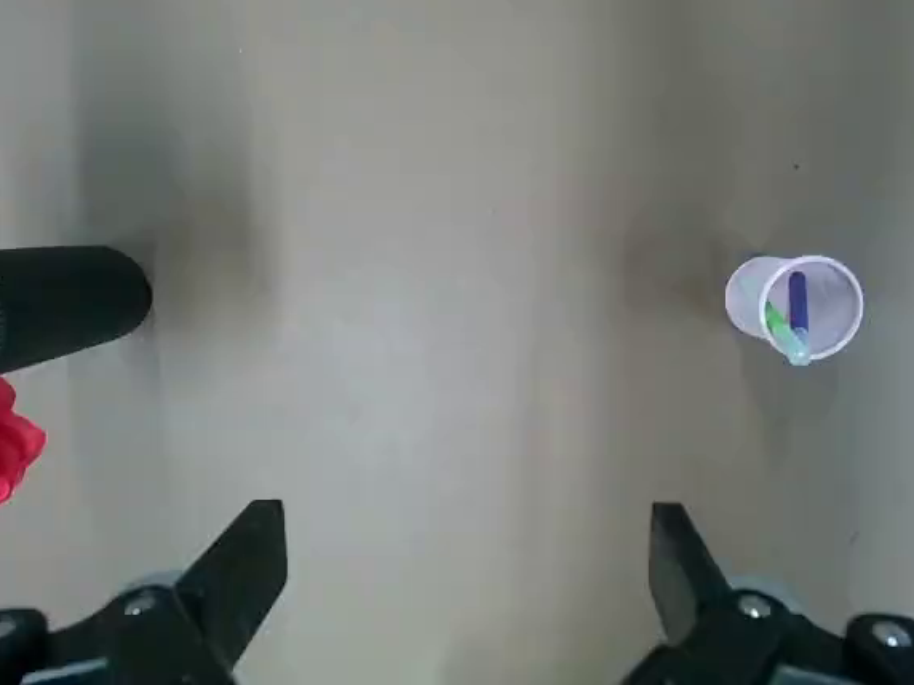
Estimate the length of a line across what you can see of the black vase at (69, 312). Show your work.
Actual span ≈ 9.1 cm
Edges: (68, 248), (71, 352)
Apparent span = √((71 - 68)² + (352 - 248)²) = 104 px
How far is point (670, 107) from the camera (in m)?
0.599
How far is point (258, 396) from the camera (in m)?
0.635
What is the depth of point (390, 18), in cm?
58.7
